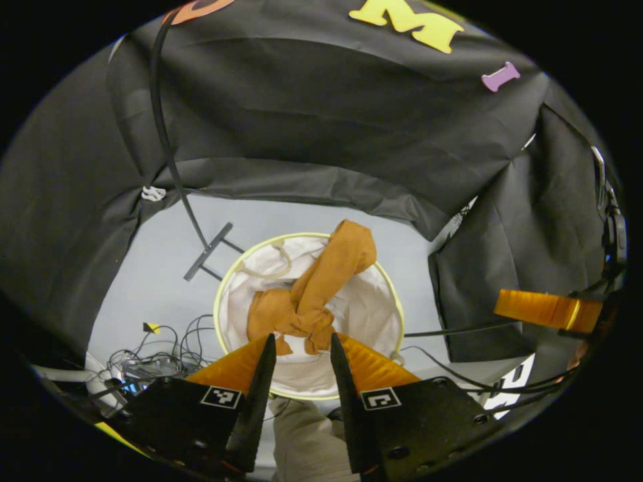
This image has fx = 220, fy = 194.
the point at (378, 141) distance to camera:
70.0 centimetres
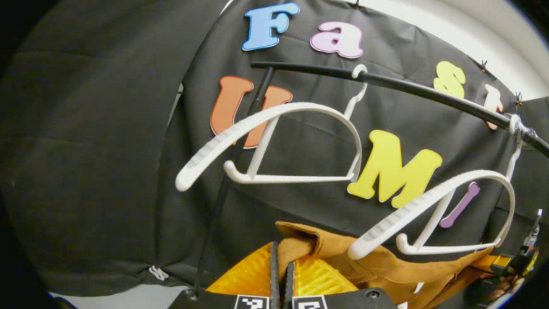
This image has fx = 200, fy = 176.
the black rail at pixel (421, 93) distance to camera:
17.7 centimetres
